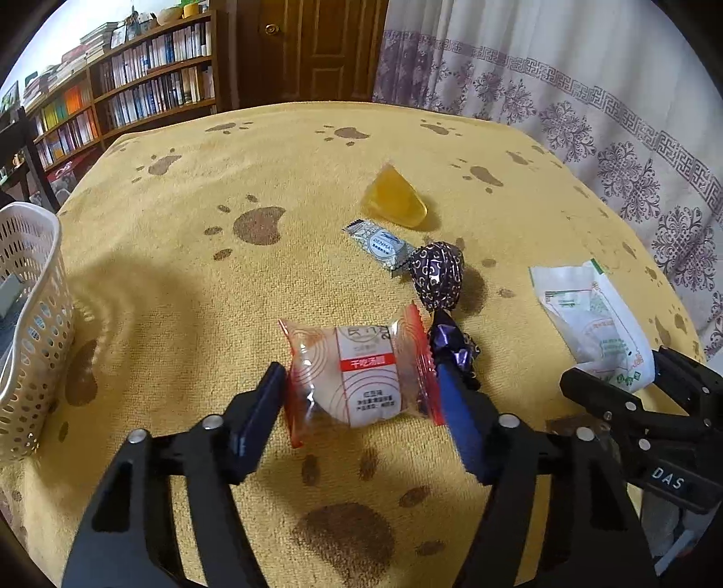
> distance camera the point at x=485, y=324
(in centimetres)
15.4 centimeters
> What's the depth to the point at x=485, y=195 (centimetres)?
24.5 centimeters
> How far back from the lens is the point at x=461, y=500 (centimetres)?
9.5 centimeters
